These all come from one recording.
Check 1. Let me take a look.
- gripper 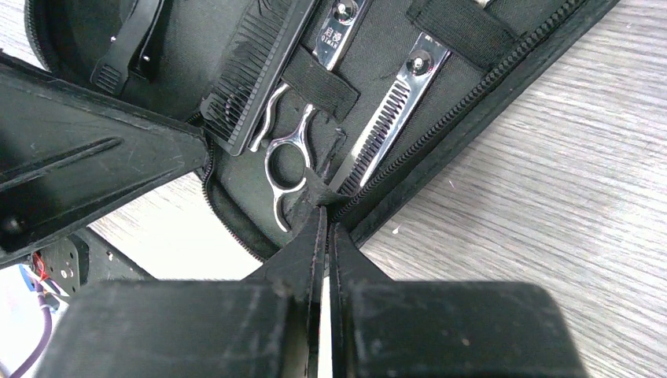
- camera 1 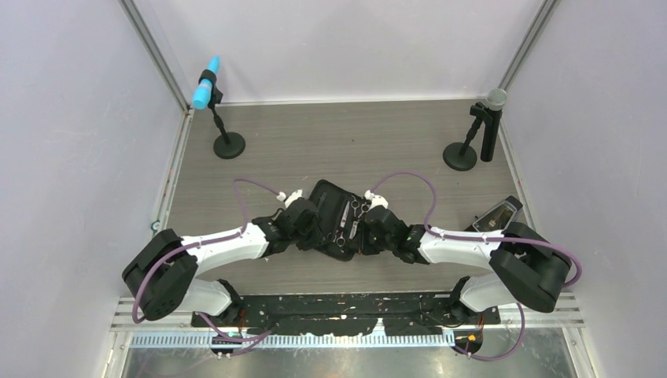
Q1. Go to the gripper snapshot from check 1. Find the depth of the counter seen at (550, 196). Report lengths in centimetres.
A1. ~12.0 cm.

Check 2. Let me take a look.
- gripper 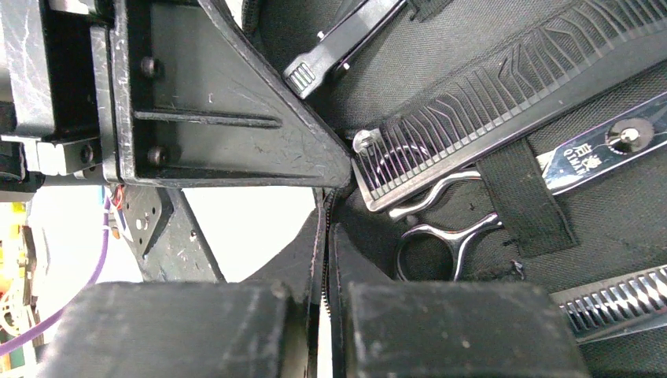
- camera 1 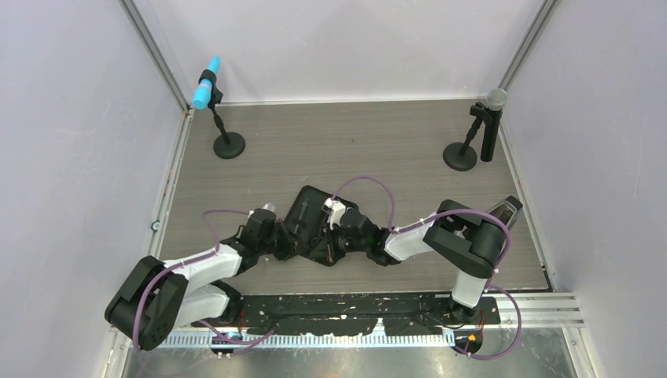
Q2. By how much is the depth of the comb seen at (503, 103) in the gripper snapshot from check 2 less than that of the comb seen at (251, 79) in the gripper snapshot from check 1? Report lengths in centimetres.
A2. 5.0 cm.

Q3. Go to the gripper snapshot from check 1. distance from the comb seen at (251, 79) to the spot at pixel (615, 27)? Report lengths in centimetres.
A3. ~13.3 cm.

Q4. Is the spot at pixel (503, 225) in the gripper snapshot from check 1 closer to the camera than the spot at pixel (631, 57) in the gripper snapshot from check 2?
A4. No.

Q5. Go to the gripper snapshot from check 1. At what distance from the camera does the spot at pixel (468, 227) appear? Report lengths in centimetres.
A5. ~13.7 cm.

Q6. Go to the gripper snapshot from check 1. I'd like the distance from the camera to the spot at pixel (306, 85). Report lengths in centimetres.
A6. ~14.3 cm.

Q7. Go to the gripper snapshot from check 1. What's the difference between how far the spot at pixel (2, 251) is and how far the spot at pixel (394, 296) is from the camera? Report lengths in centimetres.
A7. ~7.7 cm.

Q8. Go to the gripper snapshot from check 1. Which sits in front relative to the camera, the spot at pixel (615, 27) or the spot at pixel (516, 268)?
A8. The spot at pixel (615, 27).

